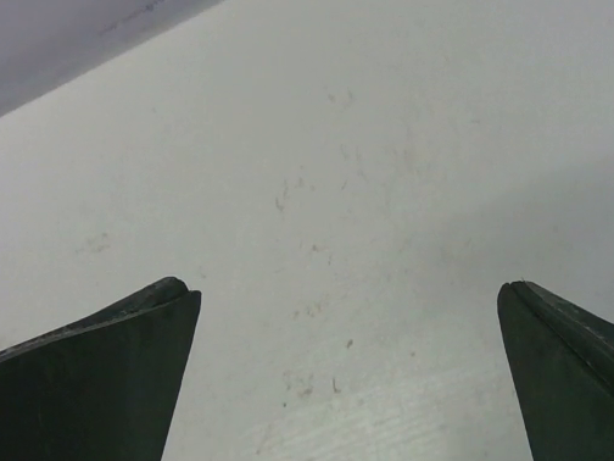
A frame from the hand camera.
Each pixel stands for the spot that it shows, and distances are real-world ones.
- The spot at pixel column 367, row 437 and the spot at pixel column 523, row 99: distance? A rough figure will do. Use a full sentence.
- Going straight from the spot at pixel column 367, row 437 to the spot at pixel column 523, row 99 covers 25 centimeters.
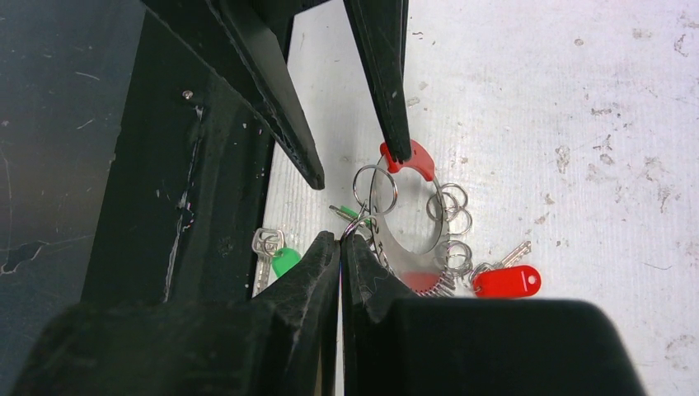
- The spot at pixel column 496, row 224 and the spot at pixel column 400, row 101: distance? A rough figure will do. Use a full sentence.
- Going straight from the spot at pixel column 496, row 224 to the spot at pixel column 400, row 101 covers 17 centimeters.
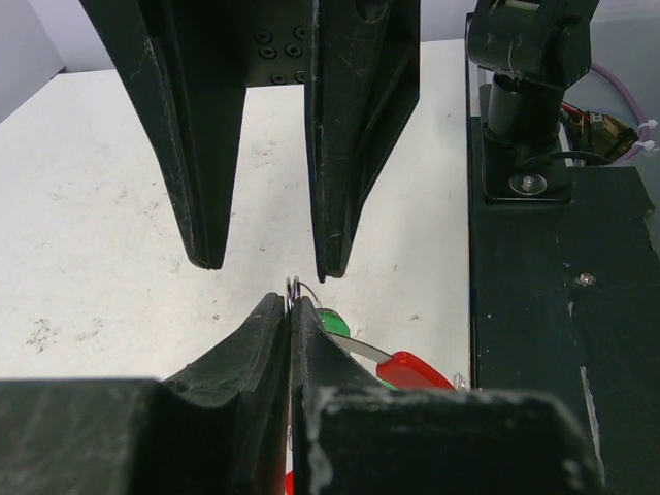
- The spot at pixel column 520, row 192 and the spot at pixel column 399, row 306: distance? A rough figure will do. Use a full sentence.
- Going straight from the spot at pixel column 520, row 192 to the spot at pixel column 399, row 306 covers 15 centimeters.
